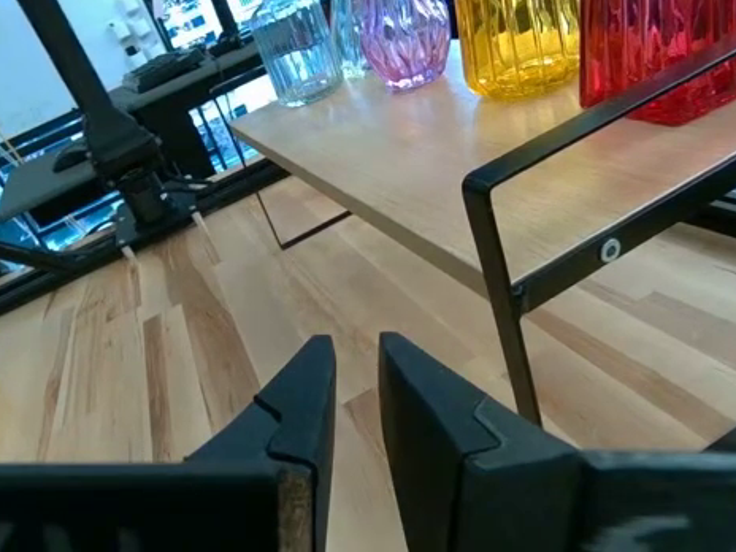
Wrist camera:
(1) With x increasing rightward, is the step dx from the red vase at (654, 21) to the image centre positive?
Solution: no
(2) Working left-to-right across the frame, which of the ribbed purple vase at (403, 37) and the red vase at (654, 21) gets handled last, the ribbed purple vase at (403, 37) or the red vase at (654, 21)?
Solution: the red vase
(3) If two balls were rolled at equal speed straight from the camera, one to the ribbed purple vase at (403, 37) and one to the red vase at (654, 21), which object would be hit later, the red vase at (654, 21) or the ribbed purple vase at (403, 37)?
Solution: the ribbed purple vase
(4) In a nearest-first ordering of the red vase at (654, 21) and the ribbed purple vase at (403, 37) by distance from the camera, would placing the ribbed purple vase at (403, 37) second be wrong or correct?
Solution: correct
